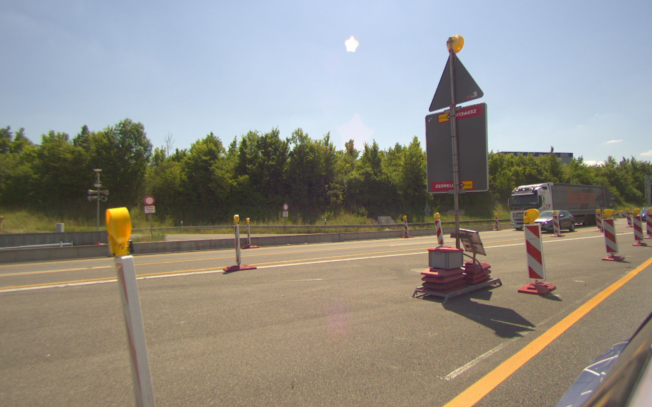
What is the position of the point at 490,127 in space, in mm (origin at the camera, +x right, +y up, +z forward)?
(3068, 1374, 6442)

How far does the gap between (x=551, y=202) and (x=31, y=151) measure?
179ft

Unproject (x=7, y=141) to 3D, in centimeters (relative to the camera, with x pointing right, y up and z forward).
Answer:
(-3937, 740, 4157)

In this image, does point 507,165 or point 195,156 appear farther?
point 507,165

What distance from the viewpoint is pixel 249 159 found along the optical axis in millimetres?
44921

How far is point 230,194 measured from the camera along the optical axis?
40576mm

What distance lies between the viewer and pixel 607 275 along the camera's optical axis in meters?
7.84

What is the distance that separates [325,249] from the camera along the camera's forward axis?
15.2 metres

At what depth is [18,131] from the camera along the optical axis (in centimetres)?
4373

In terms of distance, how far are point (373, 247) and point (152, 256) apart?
963cm

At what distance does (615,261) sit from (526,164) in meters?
58.5

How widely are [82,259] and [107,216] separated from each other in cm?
2599

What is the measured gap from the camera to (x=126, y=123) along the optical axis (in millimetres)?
40551

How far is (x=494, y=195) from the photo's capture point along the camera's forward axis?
55002 mm

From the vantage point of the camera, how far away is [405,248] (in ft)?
47.8

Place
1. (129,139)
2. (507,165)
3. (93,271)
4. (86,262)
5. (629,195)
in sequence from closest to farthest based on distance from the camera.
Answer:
1. (93,271)
2. (86,262)
3. (129,139)
4. (507,165)
5. (629,195)

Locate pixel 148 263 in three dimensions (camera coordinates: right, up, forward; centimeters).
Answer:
(-611, -198, 1168)

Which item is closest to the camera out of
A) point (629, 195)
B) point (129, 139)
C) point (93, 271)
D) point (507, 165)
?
point (93, 271)

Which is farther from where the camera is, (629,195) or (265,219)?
(629,195)

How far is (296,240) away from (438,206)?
32026mm

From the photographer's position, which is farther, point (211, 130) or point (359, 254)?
point (211, 130)

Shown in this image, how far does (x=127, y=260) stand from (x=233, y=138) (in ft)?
130

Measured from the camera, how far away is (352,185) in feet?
140
